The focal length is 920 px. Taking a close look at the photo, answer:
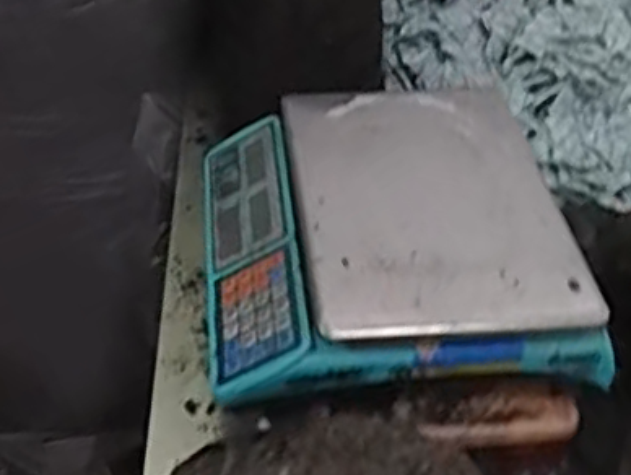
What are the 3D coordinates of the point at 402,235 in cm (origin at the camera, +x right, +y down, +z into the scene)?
(7.2, -0.2, 76.4)

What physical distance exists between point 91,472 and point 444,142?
93.7 cm

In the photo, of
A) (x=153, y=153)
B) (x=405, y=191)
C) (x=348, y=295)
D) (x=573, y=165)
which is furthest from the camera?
(x=153, y=153)

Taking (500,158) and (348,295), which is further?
(500,158)

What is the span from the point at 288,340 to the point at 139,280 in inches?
26.95

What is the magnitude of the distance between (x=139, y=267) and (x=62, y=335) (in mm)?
186

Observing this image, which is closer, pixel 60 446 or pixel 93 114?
pixel 93 114

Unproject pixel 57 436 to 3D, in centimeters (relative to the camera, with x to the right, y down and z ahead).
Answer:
(-41.9, 32.3, 150.0)

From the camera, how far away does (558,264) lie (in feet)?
2.465

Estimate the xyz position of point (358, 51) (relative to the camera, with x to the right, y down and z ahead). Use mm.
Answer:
(51, -219, 1069)

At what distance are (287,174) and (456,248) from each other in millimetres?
186

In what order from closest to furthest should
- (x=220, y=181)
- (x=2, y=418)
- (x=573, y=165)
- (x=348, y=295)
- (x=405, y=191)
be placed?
(x=348, y=295) → (x=405, y=191) → (x=220, y=181) → (x=573, y=165) → (x=2, y=418)

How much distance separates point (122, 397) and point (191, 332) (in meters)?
0.635

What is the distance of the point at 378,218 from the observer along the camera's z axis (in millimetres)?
777

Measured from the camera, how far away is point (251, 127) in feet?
3.028

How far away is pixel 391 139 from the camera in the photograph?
2.810 ft

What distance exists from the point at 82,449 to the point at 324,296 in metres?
0.910

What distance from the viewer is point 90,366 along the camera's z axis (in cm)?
145.5

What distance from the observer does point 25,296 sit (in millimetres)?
1381

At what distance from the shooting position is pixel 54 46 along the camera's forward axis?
1098 mm

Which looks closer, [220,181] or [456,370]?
[456,370]

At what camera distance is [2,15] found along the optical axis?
3.442ft

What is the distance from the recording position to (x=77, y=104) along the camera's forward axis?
1129 mm
